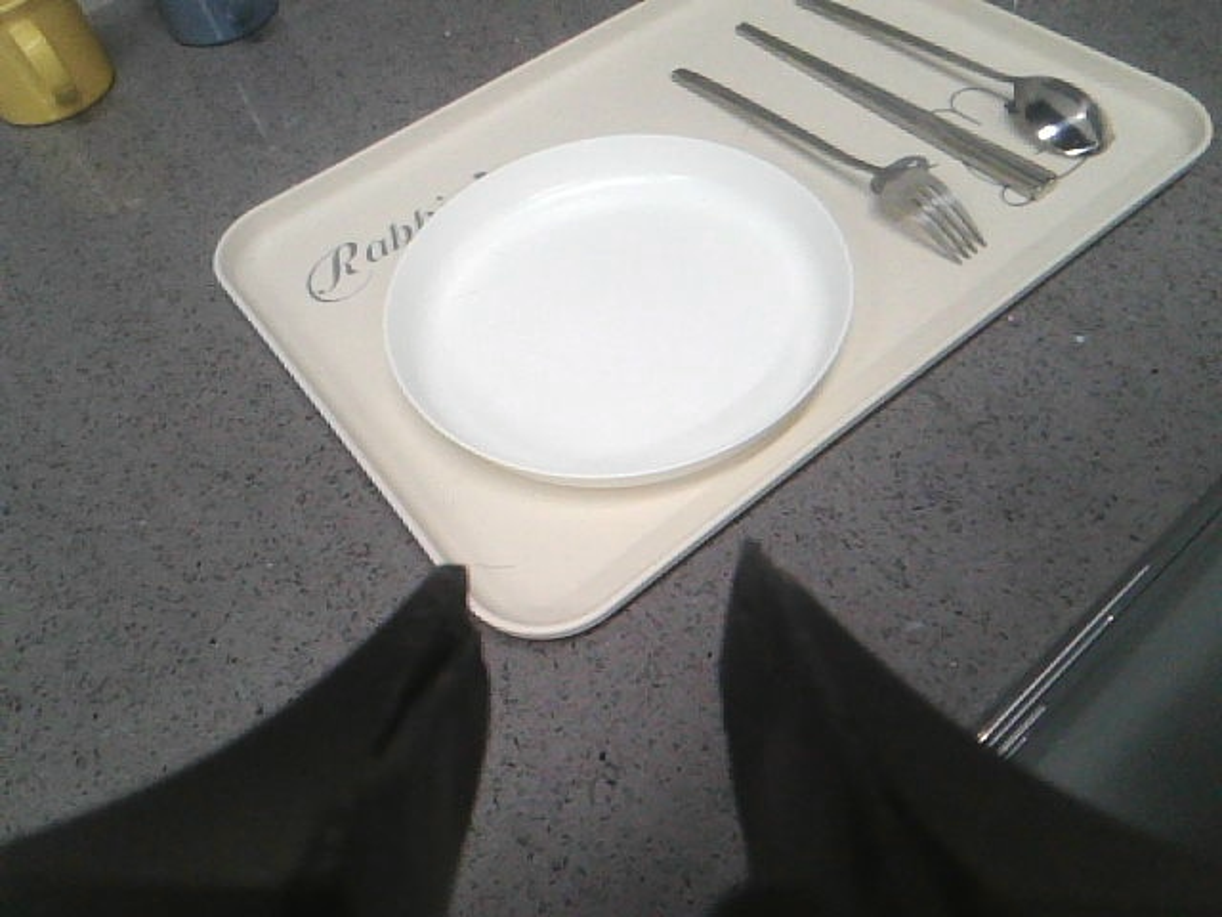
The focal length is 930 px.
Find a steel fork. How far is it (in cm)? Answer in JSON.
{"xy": [913, 199], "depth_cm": 39.4}
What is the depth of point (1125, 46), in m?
0.447
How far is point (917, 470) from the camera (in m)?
0.321
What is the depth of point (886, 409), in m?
0.337
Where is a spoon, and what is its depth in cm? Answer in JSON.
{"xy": [1054, 113], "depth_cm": 41.5}
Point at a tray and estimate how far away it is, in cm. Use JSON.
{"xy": [558, 554], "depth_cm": 31.7}
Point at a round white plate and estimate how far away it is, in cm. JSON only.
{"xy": [617, 310], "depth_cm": 37.9}
